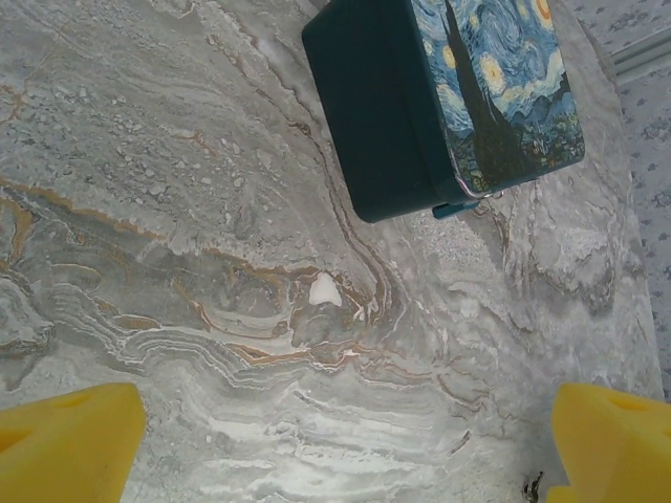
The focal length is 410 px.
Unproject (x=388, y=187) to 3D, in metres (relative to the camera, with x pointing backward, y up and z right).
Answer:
(-0.220, 0.035, 0.026)

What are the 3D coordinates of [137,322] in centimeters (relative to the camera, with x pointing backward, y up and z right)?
(-16.1, -2.8, -8.0)

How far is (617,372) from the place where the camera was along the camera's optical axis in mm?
464

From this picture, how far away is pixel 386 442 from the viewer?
9.16 inches

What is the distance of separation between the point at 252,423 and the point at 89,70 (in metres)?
0.164

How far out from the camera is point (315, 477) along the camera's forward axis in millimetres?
201

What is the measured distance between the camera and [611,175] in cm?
55.9

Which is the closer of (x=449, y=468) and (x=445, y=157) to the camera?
(x=445, y=157)

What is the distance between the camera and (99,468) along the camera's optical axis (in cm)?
7.9

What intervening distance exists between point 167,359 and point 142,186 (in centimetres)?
7.2

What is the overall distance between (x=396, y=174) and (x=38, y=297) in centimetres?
16.2

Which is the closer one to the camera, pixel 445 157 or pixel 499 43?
pixel 445 157

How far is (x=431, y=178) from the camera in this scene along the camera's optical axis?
19.6 centimetres

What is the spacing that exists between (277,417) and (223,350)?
0.139ft

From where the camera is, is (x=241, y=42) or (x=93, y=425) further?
(x=241, y=42)

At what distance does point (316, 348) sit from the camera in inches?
8.36

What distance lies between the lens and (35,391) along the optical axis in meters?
0.138

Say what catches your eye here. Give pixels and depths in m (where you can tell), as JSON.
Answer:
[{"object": "swirl-painted box", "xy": [440, 94], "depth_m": 0.185}, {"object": "tiny teal padlock", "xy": [456, 210]}]
